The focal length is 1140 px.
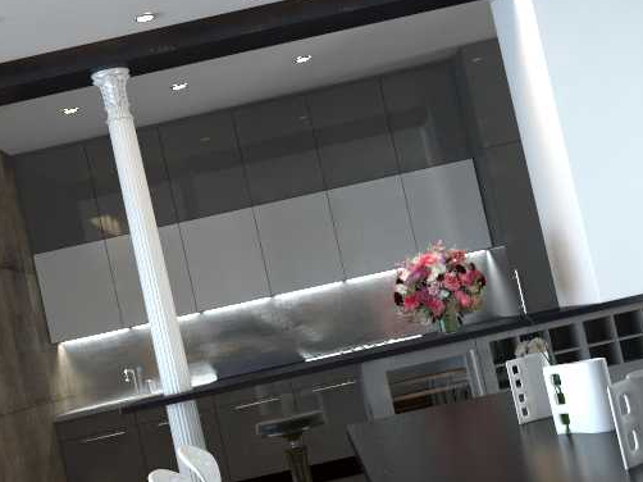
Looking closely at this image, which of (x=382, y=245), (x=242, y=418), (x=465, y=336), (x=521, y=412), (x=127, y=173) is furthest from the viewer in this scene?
(x=382, y=245)

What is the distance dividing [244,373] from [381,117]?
2.32m

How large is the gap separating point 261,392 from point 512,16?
3.33 m

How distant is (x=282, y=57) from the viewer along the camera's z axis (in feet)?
25.7

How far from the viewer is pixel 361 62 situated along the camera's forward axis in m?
8.53

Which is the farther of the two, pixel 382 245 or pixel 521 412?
pixel 382 245

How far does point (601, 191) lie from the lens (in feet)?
20.8

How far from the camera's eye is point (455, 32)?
8.28m

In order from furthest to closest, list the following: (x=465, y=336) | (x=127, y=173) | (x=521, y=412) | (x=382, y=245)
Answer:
(x=382, y=245) → (x=127, y=173) → (x=465, y=336) → (x=521, y=412)

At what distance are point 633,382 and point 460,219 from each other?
6.75 meters

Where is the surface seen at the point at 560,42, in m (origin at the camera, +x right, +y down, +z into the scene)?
(1.32, -1.09, 6.40)

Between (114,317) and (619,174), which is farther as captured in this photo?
(114,317)

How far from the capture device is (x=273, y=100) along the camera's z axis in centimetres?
906

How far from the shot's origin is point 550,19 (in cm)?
641

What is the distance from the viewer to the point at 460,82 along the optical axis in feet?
29.5

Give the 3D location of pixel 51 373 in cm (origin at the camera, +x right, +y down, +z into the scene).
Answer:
(-209, 103, 872)

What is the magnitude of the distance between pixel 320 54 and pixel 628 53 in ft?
7.71

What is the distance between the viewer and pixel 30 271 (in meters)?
8.76

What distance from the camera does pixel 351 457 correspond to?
27.7 feet

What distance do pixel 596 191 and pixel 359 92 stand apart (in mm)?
3127

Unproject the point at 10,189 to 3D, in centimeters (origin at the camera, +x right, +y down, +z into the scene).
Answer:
(-241, -40, 874)

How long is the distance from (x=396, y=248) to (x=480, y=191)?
2.65 ft
